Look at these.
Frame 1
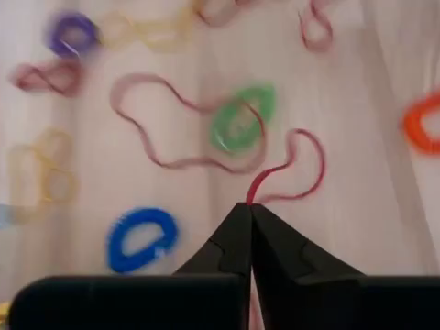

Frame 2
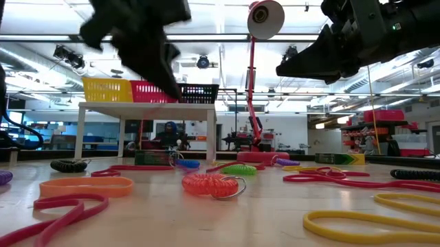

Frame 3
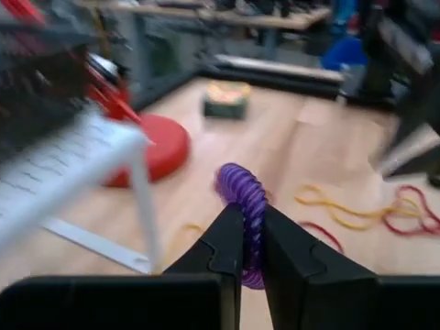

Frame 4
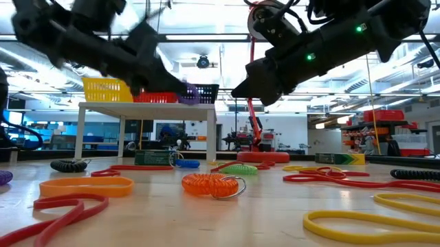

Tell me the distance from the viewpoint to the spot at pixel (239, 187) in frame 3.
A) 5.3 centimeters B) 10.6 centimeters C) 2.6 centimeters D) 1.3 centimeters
B
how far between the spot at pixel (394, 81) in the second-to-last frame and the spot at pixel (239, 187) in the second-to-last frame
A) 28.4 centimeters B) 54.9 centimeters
B
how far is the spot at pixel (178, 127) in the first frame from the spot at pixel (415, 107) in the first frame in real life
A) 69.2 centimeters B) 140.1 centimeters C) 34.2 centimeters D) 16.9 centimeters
D
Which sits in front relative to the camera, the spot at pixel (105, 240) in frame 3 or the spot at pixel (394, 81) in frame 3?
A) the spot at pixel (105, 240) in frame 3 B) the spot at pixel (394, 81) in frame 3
A
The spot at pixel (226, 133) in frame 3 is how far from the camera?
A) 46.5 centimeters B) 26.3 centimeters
A
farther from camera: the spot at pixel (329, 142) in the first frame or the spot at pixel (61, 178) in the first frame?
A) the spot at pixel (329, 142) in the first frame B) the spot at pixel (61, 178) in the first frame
B
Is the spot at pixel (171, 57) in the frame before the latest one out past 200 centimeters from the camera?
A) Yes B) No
A
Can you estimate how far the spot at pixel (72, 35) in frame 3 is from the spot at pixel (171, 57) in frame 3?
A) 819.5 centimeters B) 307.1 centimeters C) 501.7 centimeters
B
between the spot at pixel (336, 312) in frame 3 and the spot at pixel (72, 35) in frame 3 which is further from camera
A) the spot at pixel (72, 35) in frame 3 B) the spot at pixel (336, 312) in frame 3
A
